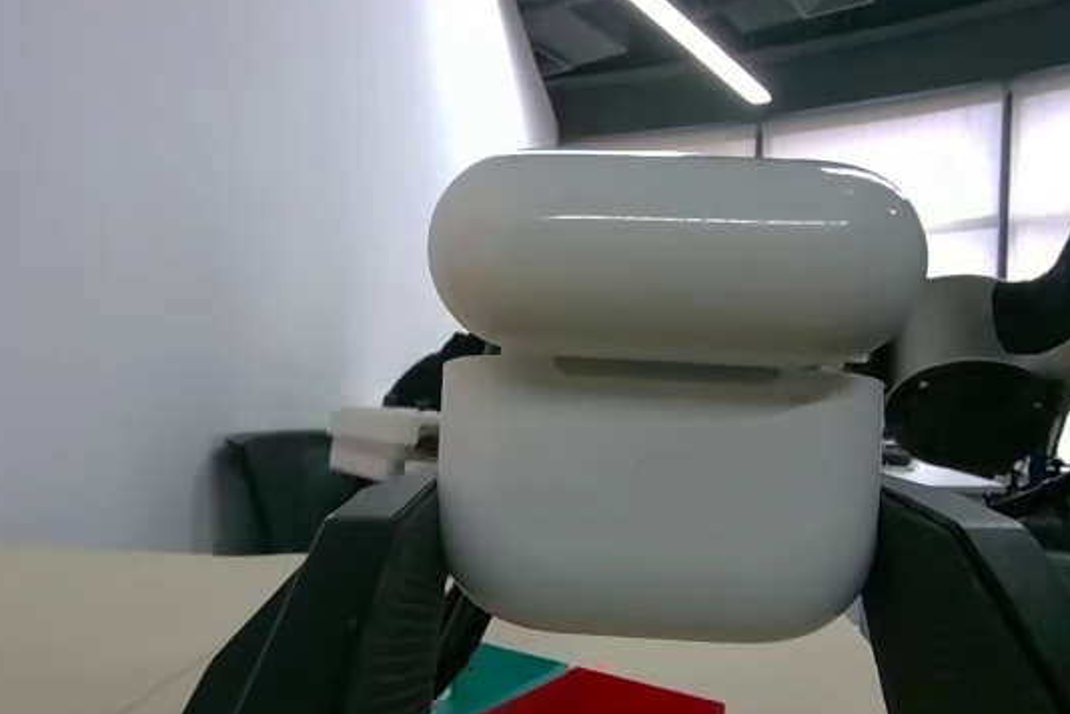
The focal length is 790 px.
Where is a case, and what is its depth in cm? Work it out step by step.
Pixel: (662, 434)
Edge pixels: (660, 639), (682, 154)
Apparent span = √((682 − 660)² + (639 − 154)²) = 485 px
Actual span ≈ 5.2 cm
Depth = focal length × actual span / apparent span = 790 × 5.2 / 485 = 8.5 cm
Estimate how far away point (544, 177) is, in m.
0.077
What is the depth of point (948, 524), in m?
0.079
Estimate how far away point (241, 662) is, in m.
0.065
